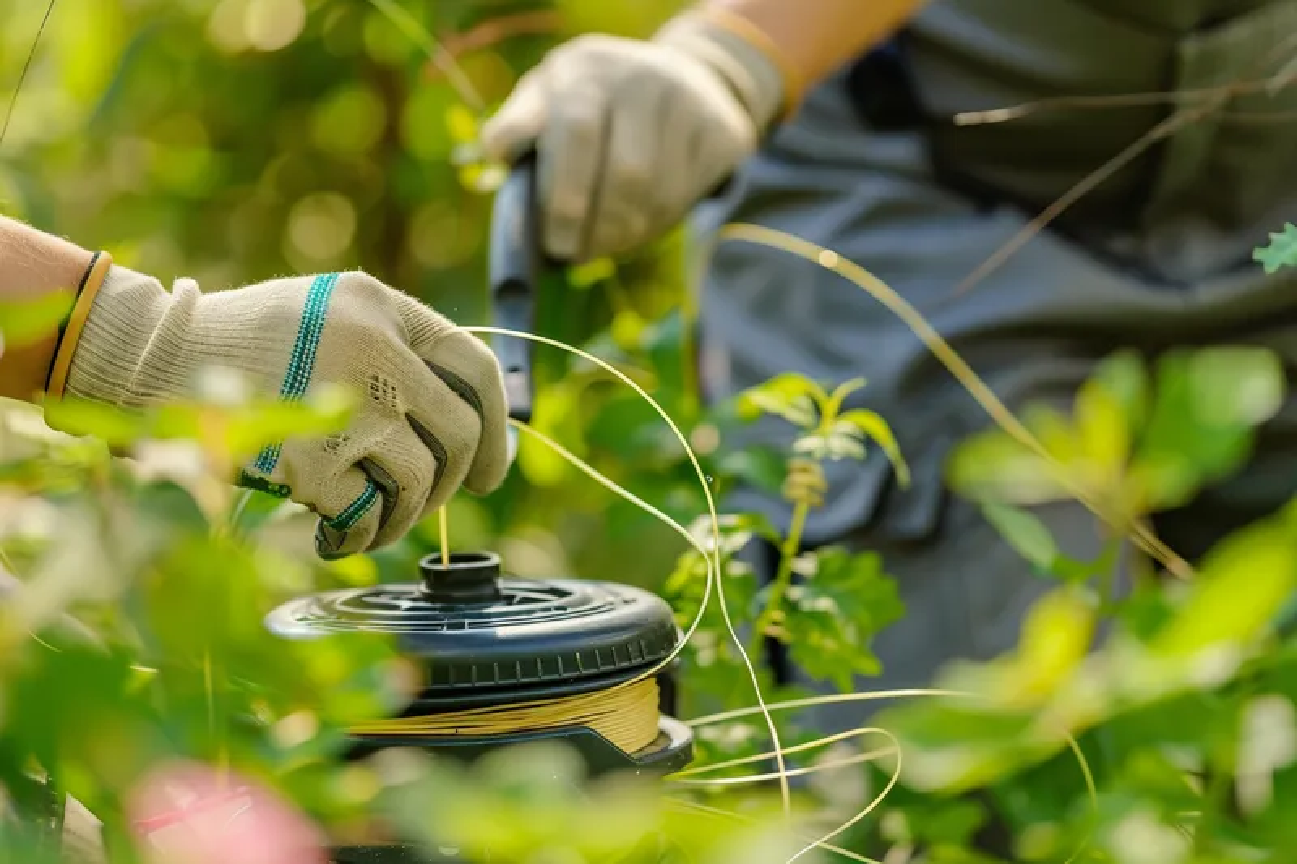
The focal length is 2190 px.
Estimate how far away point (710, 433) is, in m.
1.220
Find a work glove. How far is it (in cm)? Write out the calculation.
Position in the image: (299, 354)
Edge pixels: (78, 305), (506, 454)
Size in the image = sqrt((506 - 78)^2 + (454 - 305)^2) = 453 px
Real size: about 17.5 cm
Distance = focal length * real size / size in the image = 2190 * 17.5 / 453 = 84.6 cm
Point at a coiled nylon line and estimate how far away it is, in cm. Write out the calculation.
Position in the image: (548, 714)
Edge pixels: (351, 730), (655, 710)
Size in the image = sqrt((655 - 351)^2 + (730 - 710)^2) = 305 px
Real size: about 11.4 cm
Distance = focal length * real size / size in the image = 2190 * 11.4 / 305 = 81.9 cm
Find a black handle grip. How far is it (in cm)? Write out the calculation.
Position in the image: (516, 281)
Edge pixels: (513, 417), (522, 158)
Size in the image = sqrt((522 - 513)^2 + (417 - 158)^2) = 259 px
Real size: about 12.7 cm
Distance = focal length * real size / size in the image = 2190 * 12.7 / 259 = 107.4 cm
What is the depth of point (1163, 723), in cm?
52.4
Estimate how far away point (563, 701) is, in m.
0.807
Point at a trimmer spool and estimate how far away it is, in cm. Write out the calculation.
Position in the image: (503, 658)
Edge pixels: (266, 623), (668, 681)
Size in the image = sqrt((668 - 266)^2 + (681 - 623)^2) = 406 px
Real size: about 15.2 cm
Distance = focal length * real size / size in the image = 2190 * 15.2 / 406 = 82.0 cm
